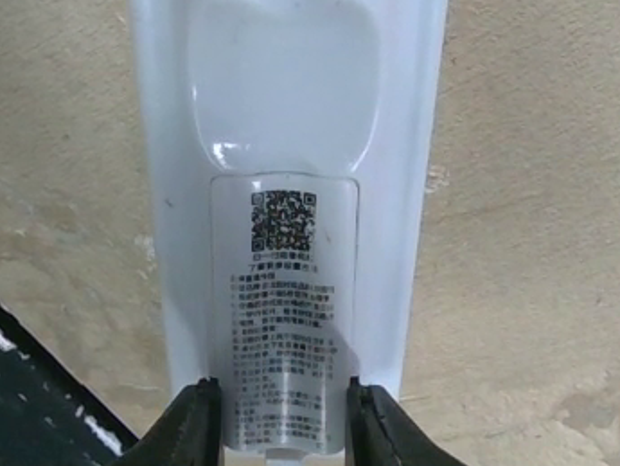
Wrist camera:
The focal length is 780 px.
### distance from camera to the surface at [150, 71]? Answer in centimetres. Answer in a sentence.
Measured from the camera, the surface at [150, 71] is 11.8 cm away.

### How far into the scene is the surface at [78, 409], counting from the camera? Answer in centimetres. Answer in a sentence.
The surface at [78, 409] is at a depth of 18.9 cm.

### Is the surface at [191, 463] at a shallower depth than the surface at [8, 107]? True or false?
True

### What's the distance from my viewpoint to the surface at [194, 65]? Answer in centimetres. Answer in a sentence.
Seen from the camera, the surface at [194, 65] lies at a depth of 11.5 cm.

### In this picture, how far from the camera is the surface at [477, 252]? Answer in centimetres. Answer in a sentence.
The surface at [477, 252] has a depth from the camera of 16.4 cm.

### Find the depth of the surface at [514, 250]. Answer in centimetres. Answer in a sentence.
Measured from the camera, the surface at [514, 250] is 16.3 cm away.

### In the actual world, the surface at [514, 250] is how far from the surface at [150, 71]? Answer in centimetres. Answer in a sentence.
As the crow flies, the surface at [514, 250] to the surface at [150, 71] is 8.6 cm.

